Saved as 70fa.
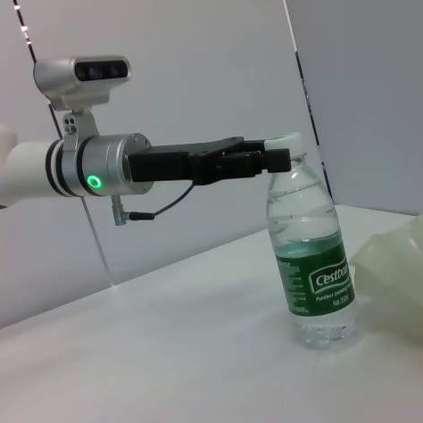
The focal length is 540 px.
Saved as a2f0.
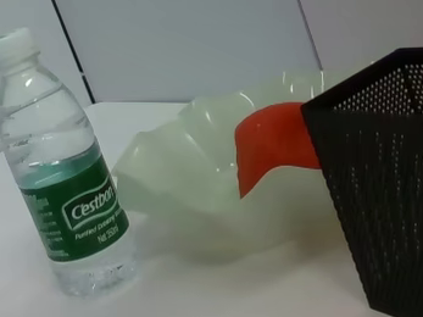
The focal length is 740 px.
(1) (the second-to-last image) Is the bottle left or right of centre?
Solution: right
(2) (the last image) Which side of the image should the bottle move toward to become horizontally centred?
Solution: right
